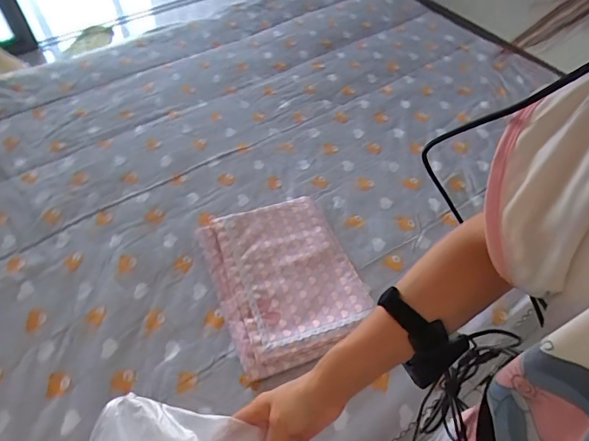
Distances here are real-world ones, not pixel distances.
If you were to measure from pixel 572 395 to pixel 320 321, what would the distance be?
588mm

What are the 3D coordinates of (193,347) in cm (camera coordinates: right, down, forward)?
(-20.0, 25.3, 84.1)

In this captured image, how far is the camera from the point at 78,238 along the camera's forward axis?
3.220 ft

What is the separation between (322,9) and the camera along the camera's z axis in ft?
5.443

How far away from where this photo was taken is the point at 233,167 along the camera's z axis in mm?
1135

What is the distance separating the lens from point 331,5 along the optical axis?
1694 mm

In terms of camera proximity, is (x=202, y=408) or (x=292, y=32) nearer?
(x=202, y=408)

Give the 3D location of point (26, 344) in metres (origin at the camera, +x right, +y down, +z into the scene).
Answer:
(-0.527, 0.244, 0.833)

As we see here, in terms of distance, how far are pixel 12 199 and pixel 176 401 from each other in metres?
0.652

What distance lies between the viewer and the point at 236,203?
1.077m

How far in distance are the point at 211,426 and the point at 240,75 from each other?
1176 mm

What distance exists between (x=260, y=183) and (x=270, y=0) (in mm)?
914

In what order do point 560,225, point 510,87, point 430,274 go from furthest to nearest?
point 510,87, point 430,274, point 560,225

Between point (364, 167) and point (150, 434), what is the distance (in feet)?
2.860

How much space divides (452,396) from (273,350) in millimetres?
336

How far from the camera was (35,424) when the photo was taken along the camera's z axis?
731 millimetres

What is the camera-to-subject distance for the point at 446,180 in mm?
1124

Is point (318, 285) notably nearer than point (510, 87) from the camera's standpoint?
Yes

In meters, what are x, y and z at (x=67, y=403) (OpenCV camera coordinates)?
(-0.405, 0.326, 0.754)

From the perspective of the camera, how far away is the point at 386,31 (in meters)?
1.629

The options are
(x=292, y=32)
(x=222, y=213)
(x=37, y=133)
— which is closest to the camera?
(x=222, y=213)

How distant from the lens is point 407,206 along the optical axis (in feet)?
3.567
